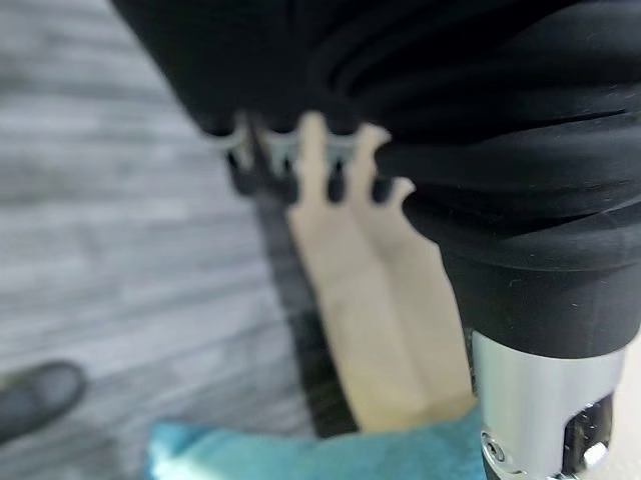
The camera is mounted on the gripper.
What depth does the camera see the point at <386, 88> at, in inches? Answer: Approximately 3 inches.
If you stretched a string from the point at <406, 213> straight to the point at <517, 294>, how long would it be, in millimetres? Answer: approx 35 millimetres
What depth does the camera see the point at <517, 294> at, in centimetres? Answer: Approximately 8 centimetres.
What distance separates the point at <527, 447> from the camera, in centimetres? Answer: About 10 centimetres from the camera.
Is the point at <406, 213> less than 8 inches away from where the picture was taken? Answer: Yes.
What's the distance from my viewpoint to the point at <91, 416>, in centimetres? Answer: Its depth is about 45 centimetres.
